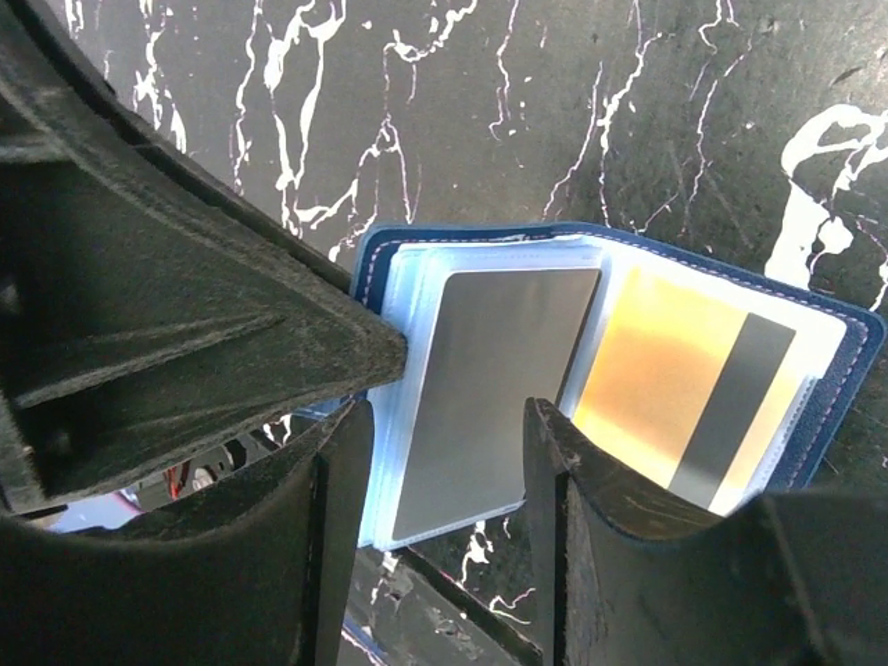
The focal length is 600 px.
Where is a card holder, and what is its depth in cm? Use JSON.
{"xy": [701, 361], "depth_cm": 17.0}
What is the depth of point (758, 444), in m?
0.167
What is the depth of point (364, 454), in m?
0.132
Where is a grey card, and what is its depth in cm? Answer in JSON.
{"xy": [512, 312], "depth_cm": 15.8}
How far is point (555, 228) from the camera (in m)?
0.169
